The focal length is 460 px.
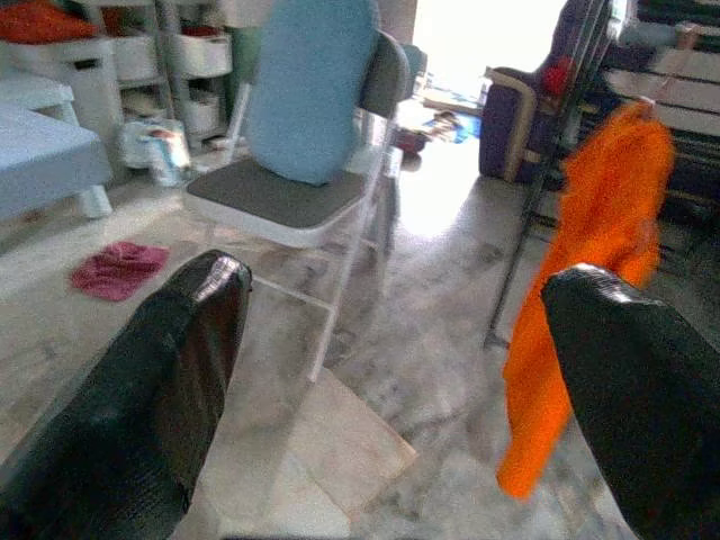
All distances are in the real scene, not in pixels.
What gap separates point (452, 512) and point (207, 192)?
0.836m

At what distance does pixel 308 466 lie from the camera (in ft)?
3.143

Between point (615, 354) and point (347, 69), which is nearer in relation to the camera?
point (615, 354)

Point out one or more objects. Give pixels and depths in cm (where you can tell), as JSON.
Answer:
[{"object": "dark clothes rack", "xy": [551, 159]}, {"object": "pink rag", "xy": [119, 271]}, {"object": "blue cushion", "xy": [305, 136], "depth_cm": 106.3}, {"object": "dark sofa", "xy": [529, 106]}]

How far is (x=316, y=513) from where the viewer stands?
0.886 metres

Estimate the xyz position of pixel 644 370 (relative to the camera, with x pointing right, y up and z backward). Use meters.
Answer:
(0.043, -0.016, -0.069)

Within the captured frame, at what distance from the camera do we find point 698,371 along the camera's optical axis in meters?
0.063

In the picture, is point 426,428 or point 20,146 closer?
point 20,146

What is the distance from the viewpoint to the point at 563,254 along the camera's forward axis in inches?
28.53

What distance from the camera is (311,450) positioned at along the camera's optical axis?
0.986m

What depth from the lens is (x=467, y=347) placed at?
4.158ft

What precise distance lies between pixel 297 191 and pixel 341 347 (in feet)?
1.421

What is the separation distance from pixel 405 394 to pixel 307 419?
245 mm

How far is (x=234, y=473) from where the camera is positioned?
3.073 ft

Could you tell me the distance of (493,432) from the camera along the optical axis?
1052 millimetres

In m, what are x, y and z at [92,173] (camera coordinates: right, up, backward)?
(-0.266, 0.093, -0.457)

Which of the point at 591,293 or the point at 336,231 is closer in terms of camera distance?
the point at 591,293

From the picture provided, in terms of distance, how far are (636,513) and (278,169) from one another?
1.093 metres
